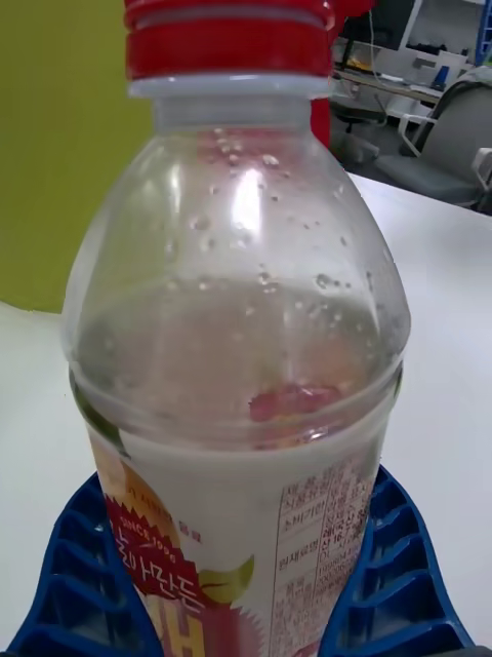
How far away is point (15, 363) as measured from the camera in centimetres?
25.3

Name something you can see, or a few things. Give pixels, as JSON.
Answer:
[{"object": "plastic bottle", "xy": [236, 412]}]

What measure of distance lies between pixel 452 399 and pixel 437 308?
0.418ft

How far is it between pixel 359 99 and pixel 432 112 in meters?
1.16

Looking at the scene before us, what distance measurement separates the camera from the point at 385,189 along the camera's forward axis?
0.66 m

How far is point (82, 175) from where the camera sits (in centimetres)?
23.0

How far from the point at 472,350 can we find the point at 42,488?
34.5cm

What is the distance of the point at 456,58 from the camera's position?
249.6cm

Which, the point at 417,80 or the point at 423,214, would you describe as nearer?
the point at 423,214

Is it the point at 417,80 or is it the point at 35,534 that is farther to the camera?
the point at 417,80

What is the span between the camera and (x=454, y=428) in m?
0.28

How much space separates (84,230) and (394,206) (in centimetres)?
49.3

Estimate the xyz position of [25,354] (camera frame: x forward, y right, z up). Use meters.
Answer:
(0.260, -0.142, -0.016)

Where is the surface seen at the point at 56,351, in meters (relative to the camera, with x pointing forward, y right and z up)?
(0.267, -0.125, -0.014)

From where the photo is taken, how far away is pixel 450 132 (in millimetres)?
2131

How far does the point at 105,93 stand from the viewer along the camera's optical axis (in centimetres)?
20.6

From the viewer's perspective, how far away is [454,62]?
250.1 cm

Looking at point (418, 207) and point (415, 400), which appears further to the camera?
point (418, 207)
